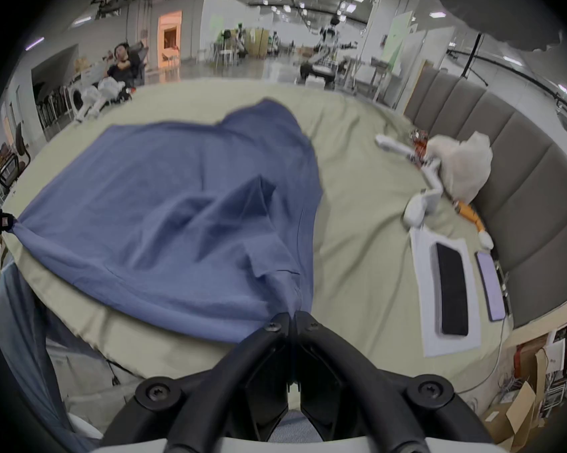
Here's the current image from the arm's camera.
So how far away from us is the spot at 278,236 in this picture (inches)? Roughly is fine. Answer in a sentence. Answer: The range from the camera to the spot at 278,236 is 8 in.
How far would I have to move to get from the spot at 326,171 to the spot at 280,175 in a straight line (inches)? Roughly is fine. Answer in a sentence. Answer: The distance from the spot at 326,171 to the spot at 280,175 is 4 in.
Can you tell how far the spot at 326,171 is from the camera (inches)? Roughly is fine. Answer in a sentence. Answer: Seen from the camera, the spot at 326,171 lies at a depth of 13 in.
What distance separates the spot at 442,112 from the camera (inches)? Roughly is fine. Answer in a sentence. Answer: The distance from the camera to the spot at 442,112 is 19 in.
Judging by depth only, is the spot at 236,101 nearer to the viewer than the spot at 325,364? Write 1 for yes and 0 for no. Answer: 0
